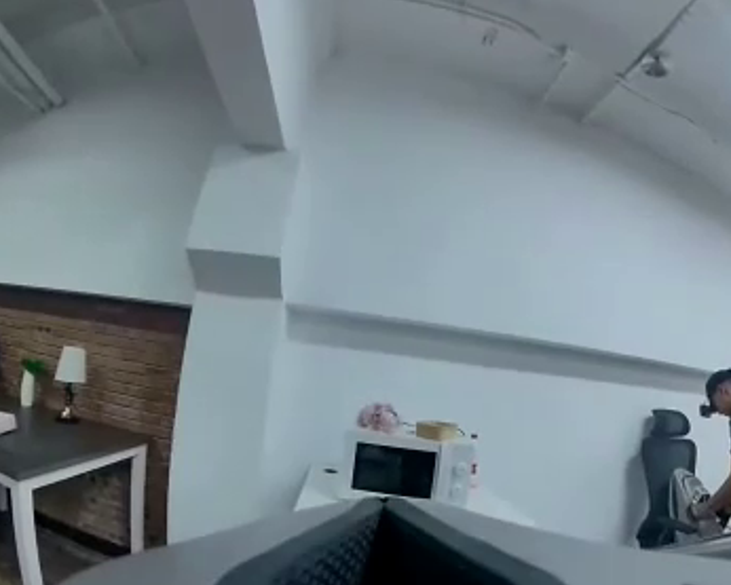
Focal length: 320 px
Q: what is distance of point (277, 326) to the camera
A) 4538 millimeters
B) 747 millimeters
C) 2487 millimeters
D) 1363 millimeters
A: D) 1363 millimeters
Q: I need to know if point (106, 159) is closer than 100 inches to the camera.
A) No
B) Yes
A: B) Yes
